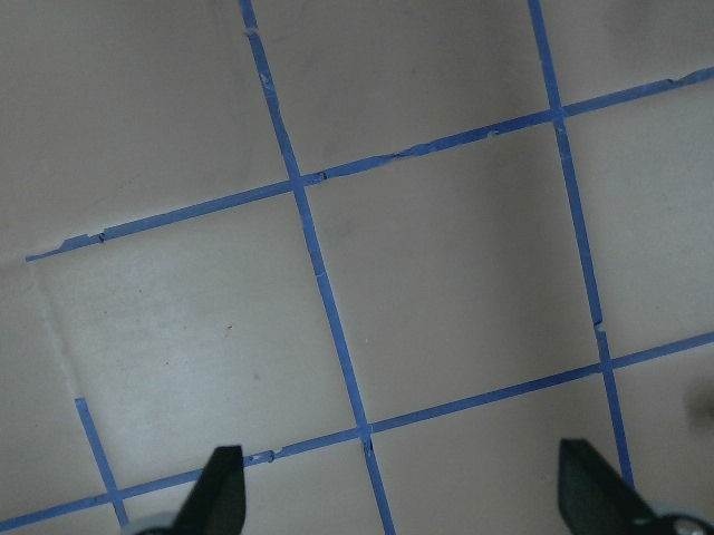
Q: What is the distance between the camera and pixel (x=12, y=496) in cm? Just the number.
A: 49.3
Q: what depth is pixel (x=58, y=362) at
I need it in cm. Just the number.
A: 47.5
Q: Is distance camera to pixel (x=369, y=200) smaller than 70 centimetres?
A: Yes
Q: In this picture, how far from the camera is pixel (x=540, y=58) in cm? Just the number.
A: 44.8
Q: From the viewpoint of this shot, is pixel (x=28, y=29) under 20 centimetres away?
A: No
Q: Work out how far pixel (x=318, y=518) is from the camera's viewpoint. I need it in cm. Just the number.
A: 50.7
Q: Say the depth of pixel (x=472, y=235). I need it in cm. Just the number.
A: 46.9
